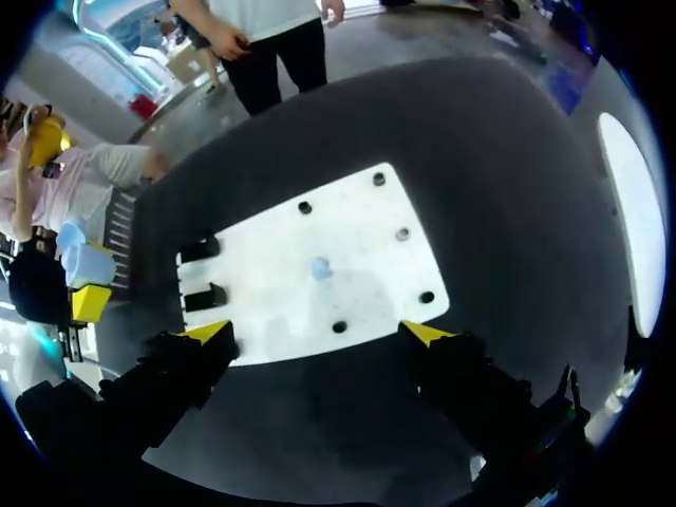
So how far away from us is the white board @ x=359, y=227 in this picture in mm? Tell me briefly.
Close to 211 mm.

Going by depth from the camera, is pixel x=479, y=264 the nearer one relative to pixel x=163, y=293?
Yes

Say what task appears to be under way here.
A robot with two grippers seems to be handling or wiping a flat panel on a table.

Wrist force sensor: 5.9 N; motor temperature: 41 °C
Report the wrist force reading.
5.9 N

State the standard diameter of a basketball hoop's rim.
18 inches (about 46 cm)

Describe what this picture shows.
A fisheye view shows two dark grippers with yellow tips at a white panel with holes on a dark table, with people standing nearby.

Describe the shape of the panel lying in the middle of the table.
It is a flat, roughly rectangular panel with rounded corners.

